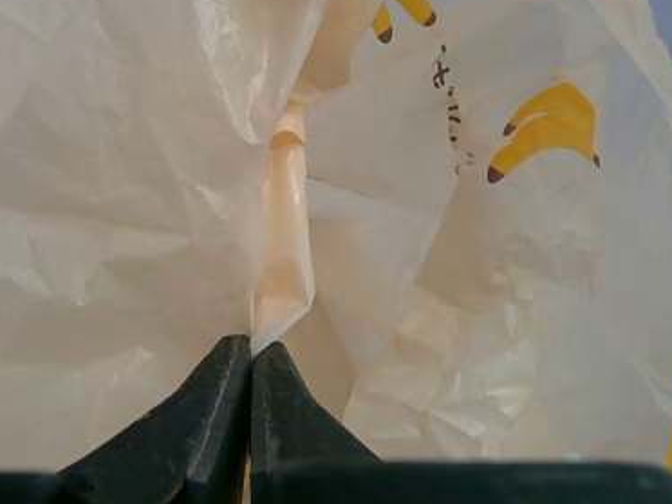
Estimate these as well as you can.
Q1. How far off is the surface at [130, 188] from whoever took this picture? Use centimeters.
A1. 15.9 centimeters

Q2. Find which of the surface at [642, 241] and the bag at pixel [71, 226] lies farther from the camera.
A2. The surface at [642, 241]

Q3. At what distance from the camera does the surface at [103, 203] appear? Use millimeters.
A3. 163 millimeters

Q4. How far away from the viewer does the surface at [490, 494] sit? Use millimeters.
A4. 34 millimeters

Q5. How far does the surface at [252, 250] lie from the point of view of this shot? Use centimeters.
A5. 14.8 centimeters

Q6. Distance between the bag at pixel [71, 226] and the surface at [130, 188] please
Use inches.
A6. 0.9 inches

